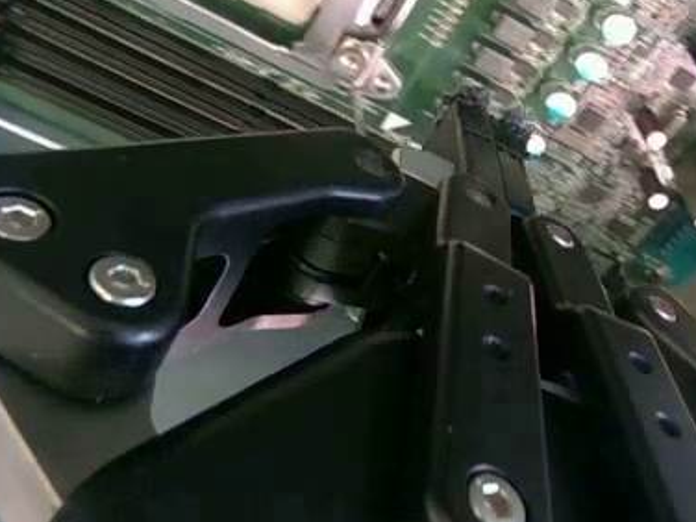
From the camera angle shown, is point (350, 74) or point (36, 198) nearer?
point (36, 198)

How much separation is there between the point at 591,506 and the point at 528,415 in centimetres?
1.2

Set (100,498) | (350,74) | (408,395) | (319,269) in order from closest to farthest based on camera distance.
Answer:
(100,498), (408,395), (319,269), (350,74)

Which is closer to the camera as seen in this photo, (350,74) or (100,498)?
(100,498)

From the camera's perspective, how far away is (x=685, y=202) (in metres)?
0.203

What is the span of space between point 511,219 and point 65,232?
7.3 cm

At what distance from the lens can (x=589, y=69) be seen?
189 mm

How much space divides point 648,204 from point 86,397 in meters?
0.195

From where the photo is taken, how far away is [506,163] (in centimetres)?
13.9

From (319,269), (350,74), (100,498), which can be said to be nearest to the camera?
(100,498)

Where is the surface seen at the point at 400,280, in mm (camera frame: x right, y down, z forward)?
(8, 3, 114)

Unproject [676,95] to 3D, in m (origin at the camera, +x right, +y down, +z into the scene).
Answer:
(0.094, -0.047, 0.200)

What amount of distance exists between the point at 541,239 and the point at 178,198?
5.9 centimetres

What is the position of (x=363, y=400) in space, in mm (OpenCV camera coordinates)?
(2, 14, 77)

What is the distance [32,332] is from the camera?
7.1 centimetres

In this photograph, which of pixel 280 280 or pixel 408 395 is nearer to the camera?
pixel 408 395

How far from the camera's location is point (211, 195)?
0.296 feet

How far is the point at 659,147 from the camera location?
0.210 m

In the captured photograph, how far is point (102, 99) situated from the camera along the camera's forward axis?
22.0 centimetres

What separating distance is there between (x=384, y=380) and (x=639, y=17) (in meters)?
0.151

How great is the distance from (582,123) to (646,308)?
109mm

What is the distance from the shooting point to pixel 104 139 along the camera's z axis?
22.9 cm

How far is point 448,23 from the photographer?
0.194m
